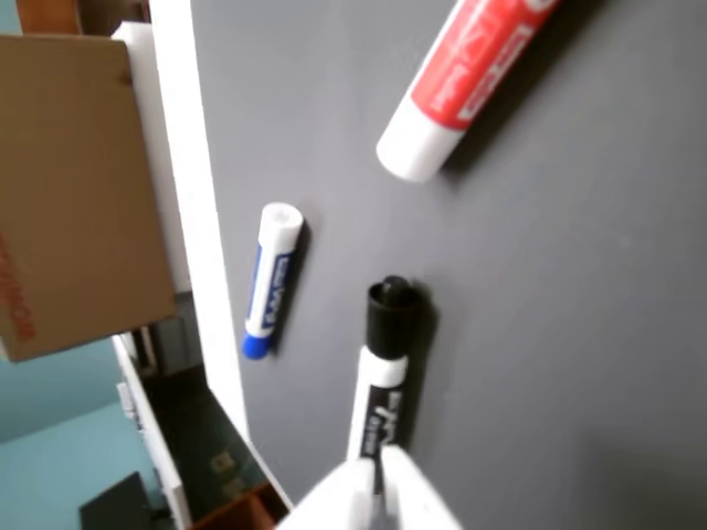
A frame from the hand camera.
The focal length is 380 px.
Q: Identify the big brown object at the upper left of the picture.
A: a cardboard box
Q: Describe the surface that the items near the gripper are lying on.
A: a flat gray surface with a white edge
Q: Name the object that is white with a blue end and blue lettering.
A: a blue marker
Q: The blue marker located at column 270, row 282 to the cardboard box located at column 76, row 188, how far (cm)?
A: 48.6
